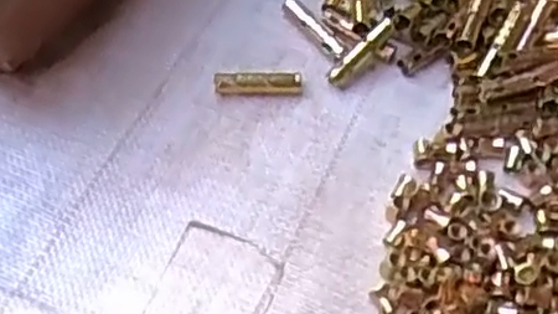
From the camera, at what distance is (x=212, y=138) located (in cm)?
35.4

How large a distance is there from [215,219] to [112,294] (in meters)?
0.053

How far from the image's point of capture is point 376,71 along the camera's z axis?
0.385m

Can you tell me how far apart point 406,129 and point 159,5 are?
13.4cm

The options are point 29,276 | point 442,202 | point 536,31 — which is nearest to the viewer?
point 29,276

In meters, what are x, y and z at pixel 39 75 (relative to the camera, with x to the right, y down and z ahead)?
(-0.110, -0.038, 0.365)

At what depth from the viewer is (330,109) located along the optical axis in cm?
36.9

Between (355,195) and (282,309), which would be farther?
(355,195)

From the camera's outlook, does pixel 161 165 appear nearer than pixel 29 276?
No

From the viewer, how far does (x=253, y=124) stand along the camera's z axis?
36.1cm

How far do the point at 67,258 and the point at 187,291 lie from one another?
0.162 feet

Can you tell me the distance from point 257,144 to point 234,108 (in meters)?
0.021

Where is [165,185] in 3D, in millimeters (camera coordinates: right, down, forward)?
(-48, 12, 338)

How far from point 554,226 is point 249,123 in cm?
13.8

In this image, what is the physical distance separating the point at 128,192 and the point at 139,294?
46 millimetres

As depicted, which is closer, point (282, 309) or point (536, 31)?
point (282, 309)

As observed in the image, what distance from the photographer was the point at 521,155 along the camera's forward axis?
36.0cm

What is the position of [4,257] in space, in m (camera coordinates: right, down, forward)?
(-0.108, 0.040, 0.312)

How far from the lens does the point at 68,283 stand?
30.8 centimetres

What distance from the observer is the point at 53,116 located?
35.0cm

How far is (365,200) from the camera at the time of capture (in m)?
0.347

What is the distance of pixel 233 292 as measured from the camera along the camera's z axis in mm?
315

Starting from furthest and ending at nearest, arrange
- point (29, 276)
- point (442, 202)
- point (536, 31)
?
point (536, 31)
point (442, 202)
point (29, 276)
